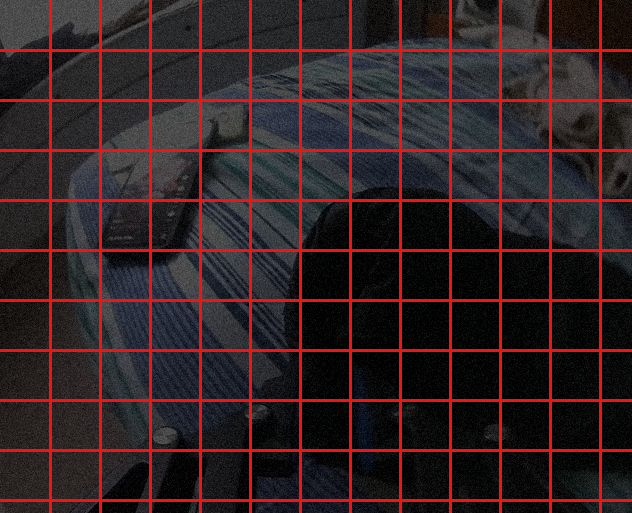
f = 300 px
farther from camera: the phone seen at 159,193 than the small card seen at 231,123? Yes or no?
No.
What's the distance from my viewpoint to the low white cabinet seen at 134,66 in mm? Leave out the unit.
851
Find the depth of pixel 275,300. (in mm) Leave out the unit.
165
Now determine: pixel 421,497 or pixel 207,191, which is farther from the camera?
pixel 207,191
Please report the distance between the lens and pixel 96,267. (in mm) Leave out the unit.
189
